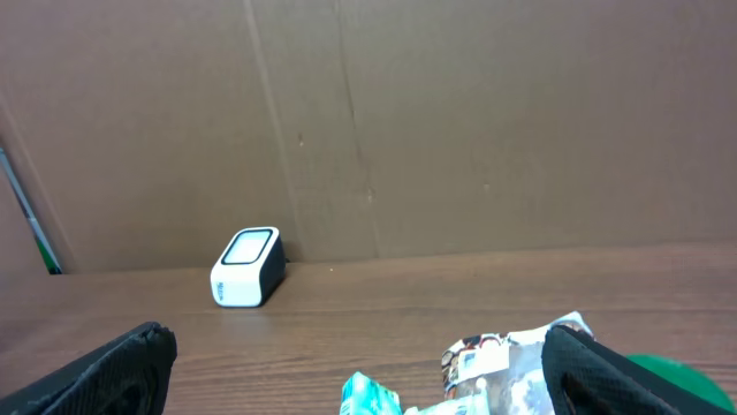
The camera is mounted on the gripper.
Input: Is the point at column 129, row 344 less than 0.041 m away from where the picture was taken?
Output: no
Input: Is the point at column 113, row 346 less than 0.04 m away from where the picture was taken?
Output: no
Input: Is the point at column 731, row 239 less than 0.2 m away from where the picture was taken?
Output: no
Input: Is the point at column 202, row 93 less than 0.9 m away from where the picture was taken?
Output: yes
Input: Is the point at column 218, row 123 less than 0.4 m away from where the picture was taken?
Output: no
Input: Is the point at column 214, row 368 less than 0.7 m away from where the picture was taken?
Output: yes
